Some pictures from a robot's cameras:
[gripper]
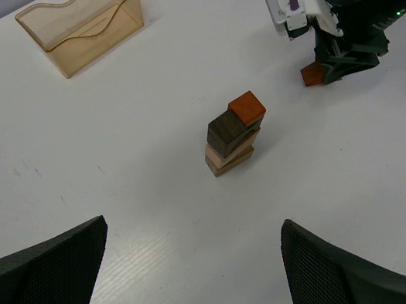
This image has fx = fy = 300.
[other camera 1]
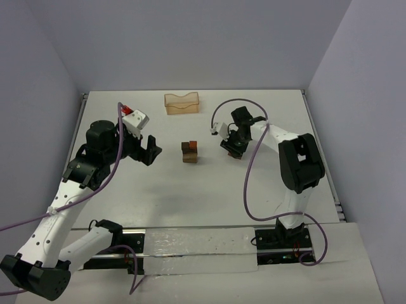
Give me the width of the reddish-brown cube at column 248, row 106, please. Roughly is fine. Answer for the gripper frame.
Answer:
3 centimetres
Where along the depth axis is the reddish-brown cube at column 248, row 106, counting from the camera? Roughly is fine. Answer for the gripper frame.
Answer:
32 centimetres
